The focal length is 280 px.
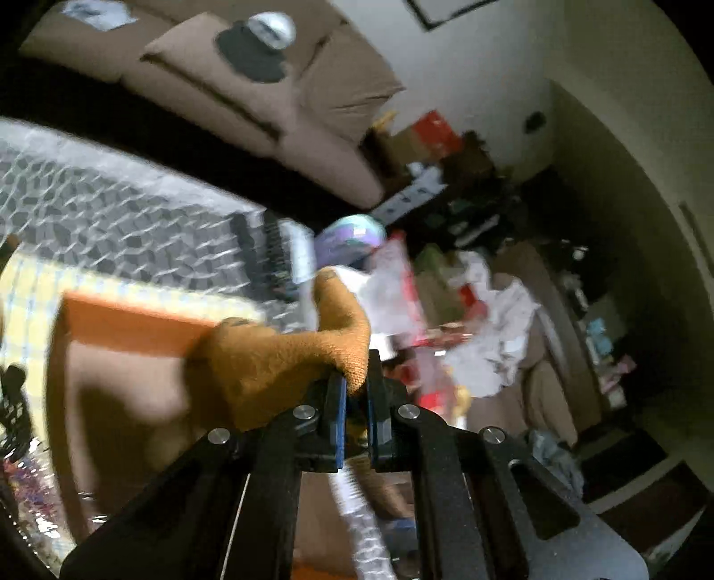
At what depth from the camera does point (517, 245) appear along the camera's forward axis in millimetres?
1692

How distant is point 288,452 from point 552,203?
12.192 ft

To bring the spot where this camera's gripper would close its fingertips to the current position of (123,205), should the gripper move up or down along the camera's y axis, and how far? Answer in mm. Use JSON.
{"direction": "up", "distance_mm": 144}

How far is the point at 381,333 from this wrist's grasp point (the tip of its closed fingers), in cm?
30.2

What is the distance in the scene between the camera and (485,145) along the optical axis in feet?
7.322

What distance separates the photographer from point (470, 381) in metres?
1.090

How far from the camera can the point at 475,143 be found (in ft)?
6.588

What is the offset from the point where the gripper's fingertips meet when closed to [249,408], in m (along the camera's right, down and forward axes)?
(-0.062, 0.037, 0.013)

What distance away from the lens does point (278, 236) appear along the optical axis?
0.483 meters

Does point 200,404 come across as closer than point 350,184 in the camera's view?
Yes

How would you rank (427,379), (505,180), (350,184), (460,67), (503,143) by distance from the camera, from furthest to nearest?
(505,180), (503,143), (460,67), (350,184), (427,379)

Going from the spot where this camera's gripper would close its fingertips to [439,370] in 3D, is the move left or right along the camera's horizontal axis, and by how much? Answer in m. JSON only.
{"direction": "right", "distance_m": 0.109}

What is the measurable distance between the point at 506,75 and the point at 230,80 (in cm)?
219.9

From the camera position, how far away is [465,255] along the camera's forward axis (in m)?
1.423

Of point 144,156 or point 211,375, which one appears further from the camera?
point 144,156

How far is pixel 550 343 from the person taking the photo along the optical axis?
1.396 meters

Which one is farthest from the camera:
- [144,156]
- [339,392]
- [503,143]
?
[503,143]

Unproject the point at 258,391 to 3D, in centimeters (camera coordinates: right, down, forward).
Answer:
(-5.2, 5.6, 13.6)

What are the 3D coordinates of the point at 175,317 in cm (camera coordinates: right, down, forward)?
(-14.3, 2.3, 18.5)

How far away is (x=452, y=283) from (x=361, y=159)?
1.075m

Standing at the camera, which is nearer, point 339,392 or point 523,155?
point 339,392

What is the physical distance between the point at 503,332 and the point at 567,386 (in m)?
0.672

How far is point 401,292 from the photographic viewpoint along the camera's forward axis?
1.406 ft

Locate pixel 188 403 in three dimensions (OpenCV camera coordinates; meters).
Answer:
(-0.174, 0.122, 0.233)

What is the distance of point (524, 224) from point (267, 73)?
2.907 m

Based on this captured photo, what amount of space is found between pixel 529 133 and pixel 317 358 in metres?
3.263

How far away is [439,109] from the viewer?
174.8 cm
